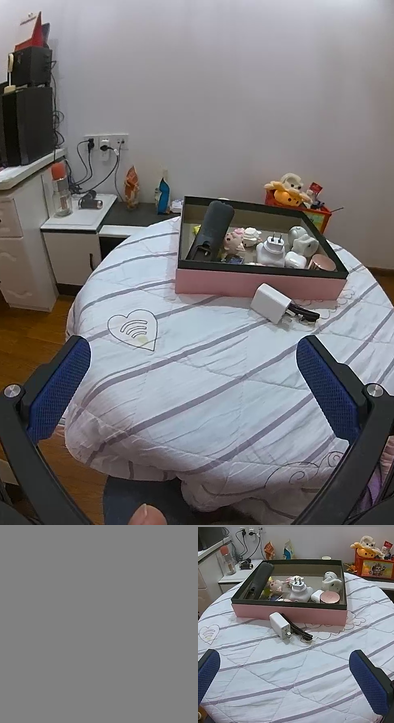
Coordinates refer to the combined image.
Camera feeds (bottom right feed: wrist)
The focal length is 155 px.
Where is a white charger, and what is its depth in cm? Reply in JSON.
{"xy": [281, 624], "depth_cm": 31.6}
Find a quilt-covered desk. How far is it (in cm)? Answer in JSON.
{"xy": [299, 686], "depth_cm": 23.7}
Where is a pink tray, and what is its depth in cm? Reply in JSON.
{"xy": [291, 614], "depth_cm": 34.7}
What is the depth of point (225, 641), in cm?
33.8
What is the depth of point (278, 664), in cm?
27.9
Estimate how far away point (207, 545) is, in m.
1.097
